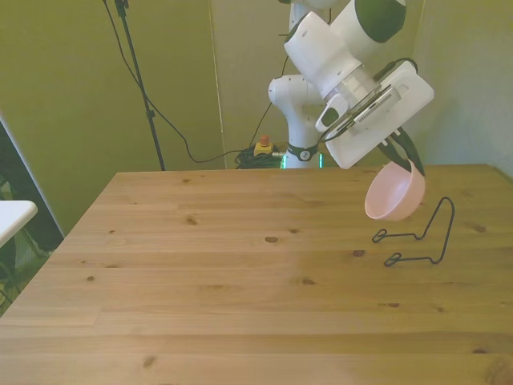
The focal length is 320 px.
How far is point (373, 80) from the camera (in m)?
0.534
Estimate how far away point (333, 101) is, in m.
0.542
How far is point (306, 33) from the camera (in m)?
0.523
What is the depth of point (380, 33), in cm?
53.7
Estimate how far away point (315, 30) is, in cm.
52.2
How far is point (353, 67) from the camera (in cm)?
52.5
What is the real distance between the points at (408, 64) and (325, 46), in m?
0.148
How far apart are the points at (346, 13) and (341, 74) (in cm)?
12.1
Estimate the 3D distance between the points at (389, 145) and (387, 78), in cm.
11.5
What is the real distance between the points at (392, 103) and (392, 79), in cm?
4.1
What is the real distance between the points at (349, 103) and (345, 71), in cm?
5.2
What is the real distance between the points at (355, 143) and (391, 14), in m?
0.213
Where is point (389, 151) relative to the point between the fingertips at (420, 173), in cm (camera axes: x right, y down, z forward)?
-5.9, -3.9, -0.9
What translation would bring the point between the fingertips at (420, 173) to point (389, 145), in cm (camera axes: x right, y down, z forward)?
-6.1, -4.9, -1.1
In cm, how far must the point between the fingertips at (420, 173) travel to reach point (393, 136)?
8.5
